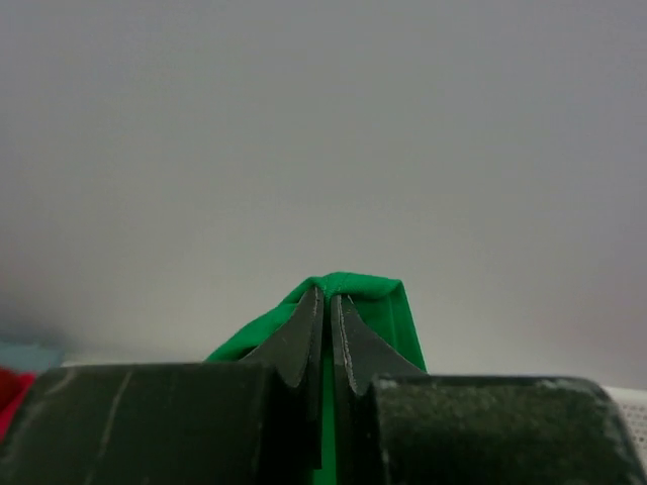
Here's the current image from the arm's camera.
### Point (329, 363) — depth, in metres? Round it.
0.10 metres.

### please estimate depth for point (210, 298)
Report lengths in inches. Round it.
21 inches.

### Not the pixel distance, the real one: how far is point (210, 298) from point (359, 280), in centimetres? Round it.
44 centimetres.

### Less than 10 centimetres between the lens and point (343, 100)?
No.

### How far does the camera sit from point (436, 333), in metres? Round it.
0.53 metres.

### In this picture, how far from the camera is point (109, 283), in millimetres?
558 millimetres.

